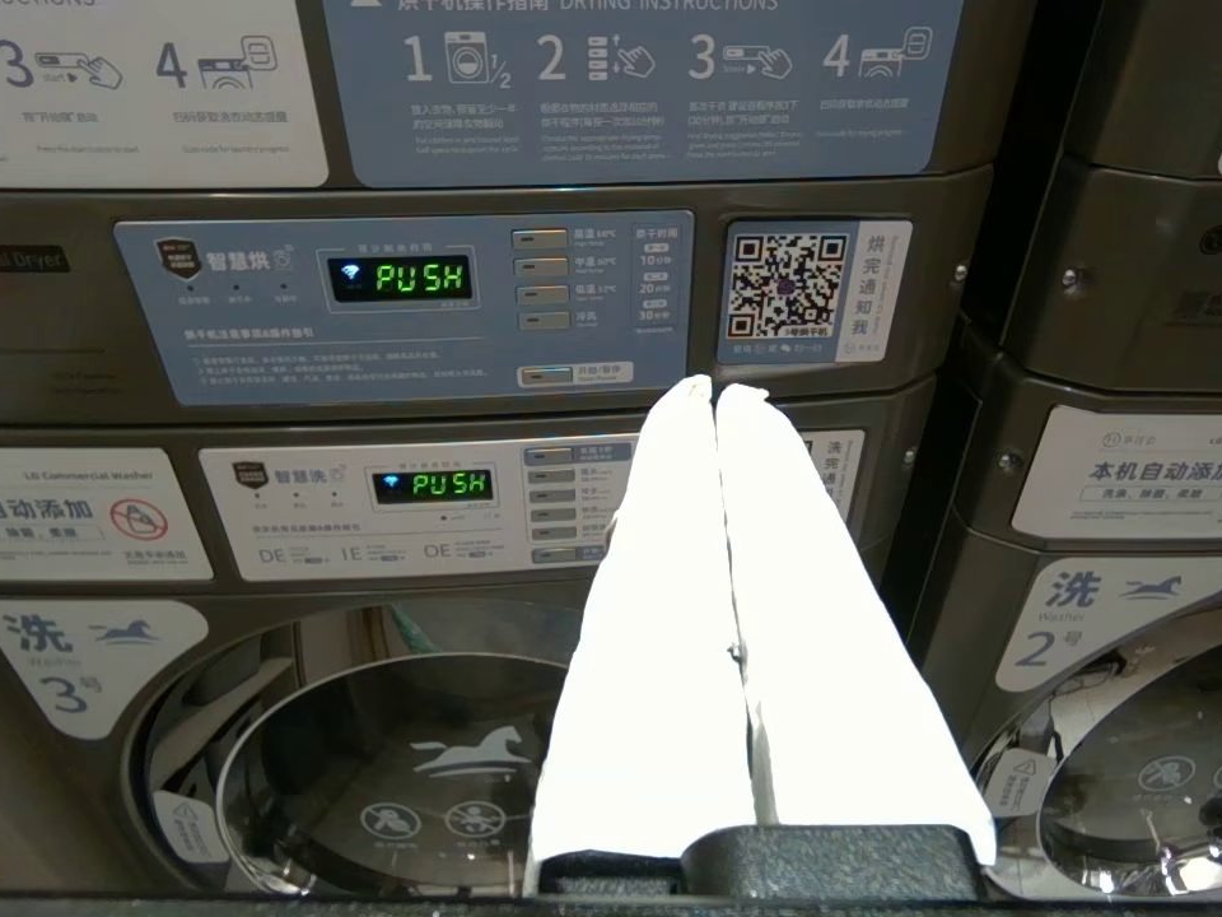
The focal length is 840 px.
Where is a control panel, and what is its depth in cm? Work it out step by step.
Pixel: (407, 306)
Edges: (145, 315), (689, 302)
Apparent span = sqrt((689 - 145)**2 + (315 - 302)**2) = 544 px
Actual span ~ 28.1 cm
Depth = focal length * actual span / apparent span = 840 * 28.1 / 544 = 43.4 cm
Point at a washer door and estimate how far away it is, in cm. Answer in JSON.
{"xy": [420, 763], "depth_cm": 70.7}
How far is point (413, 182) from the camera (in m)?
0.396
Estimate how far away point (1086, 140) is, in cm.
45.4
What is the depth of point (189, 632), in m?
0.578
